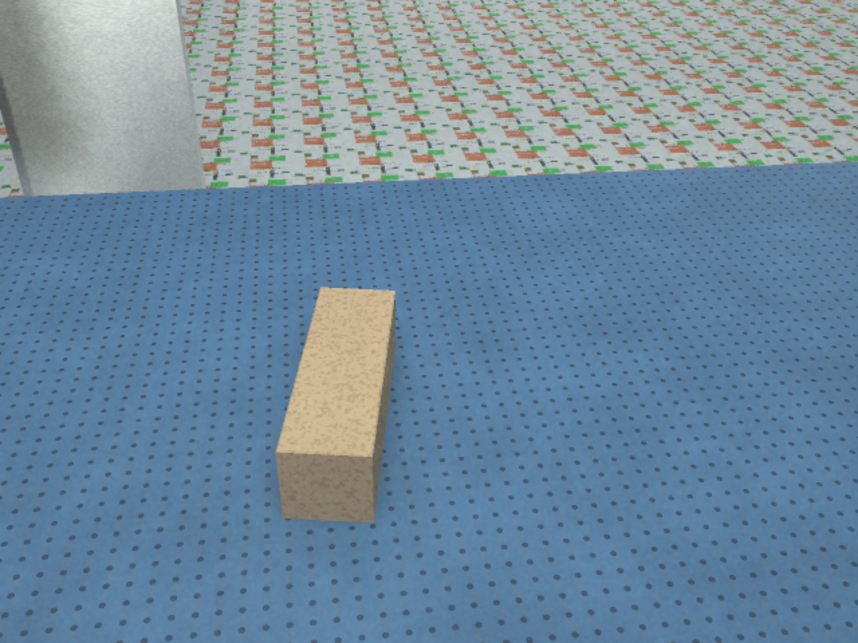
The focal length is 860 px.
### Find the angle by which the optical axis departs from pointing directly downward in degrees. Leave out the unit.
55

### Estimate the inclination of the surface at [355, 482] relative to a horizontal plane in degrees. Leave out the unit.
90

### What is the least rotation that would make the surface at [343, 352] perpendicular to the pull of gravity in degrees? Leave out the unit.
0

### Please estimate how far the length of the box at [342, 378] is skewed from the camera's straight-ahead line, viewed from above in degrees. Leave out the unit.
2

